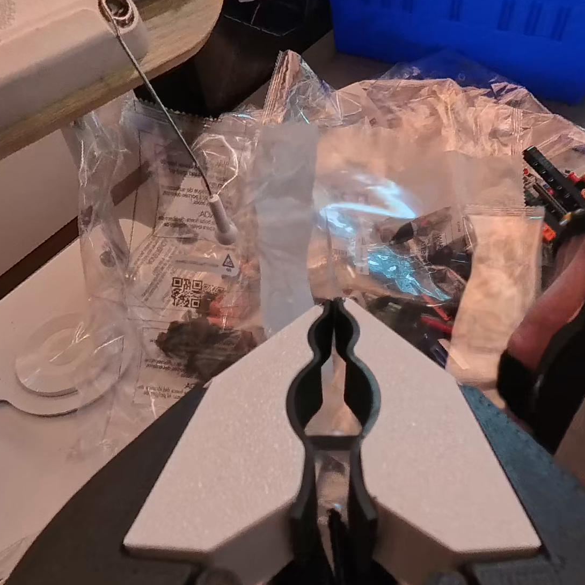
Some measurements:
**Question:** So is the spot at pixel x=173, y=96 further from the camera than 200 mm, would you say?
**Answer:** Yes.

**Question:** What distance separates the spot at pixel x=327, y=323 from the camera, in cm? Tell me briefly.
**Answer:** From where the picture was taken, the spot at pixel x=327, y=323 is about 12.3 cm away.

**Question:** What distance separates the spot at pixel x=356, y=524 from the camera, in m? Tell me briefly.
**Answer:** In this image, the depth of the spot at pixel x=356, y=524 is roughly 0.072 m.

